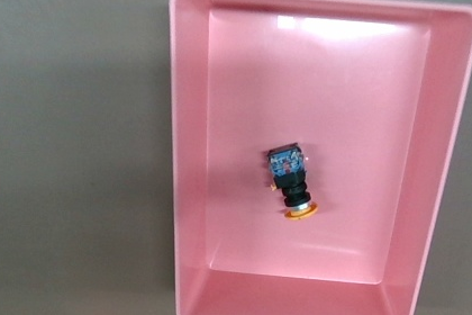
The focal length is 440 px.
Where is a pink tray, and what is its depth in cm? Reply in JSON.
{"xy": [356, 79], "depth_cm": 44.3}
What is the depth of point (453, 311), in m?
0.546
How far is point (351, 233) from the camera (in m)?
0.513
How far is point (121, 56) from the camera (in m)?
0.449
